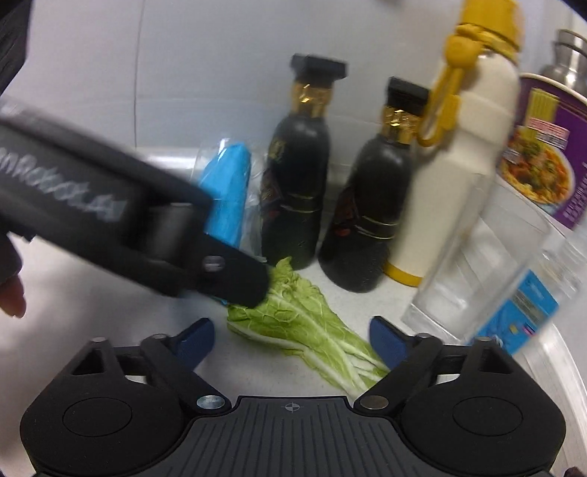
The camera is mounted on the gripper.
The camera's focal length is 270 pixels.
Compute the depth of the counter at (87, 287) in camera coordinates. (in inches) Answer in JSON.
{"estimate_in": 6.3}
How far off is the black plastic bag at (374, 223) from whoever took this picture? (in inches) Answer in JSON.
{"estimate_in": null}
Find a cabbage leaf. Give the pixel, then the depth in inches. Answer in JSON.
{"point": [303, 324], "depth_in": 6.4}
If I'm looking through this camera, how far away is point (156, 51)? (in inches) Answer in JSON.
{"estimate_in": 6.7}
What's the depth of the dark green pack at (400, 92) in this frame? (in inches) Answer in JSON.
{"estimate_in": null}
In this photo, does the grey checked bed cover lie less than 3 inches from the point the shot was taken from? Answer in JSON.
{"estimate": null}
